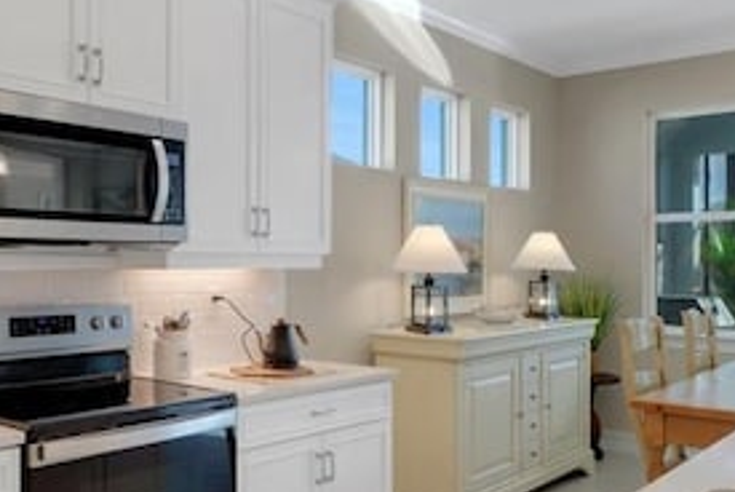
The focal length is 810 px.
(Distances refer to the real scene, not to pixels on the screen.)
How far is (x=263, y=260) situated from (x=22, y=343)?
98 centimetres

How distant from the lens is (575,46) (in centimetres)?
564

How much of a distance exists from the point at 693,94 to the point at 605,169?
723 mm

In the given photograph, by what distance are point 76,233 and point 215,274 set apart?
99 centimetres

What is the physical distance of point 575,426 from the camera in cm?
501

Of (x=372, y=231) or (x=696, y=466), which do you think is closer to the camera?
(x=696, y=466)

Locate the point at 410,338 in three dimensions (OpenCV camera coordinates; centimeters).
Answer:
(20, 47, 402)

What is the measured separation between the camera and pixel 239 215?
9.96 feet

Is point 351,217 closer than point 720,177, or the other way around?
point 351,217

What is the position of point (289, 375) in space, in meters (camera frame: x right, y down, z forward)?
(-0.30, 0.50, 3.02)

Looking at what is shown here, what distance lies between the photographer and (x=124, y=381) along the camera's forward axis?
2764 millimetres

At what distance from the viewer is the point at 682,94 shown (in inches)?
223

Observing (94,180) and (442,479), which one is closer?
(94,180)

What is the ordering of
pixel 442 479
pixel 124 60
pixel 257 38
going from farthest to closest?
pixel 442 479 > pixel 257 38 > pixel 124 60

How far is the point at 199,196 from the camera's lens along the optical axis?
114 inches

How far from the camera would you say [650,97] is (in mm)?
5807

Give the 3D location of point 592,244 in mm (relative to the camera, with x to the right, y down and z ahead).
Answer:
(1581, 12, 5975)

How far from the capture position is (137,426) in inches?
85.0

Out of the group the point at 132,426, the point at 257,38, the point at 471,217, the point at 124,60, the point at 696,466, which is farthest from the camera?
the point at 471,217

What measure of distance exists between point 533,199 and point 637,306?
1028 millimetres

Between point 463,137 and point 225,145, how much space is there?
2391 millimetres

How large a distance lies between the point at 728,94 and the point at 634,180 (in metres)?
0.77

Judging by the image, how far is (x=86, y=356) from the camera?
8.86ft
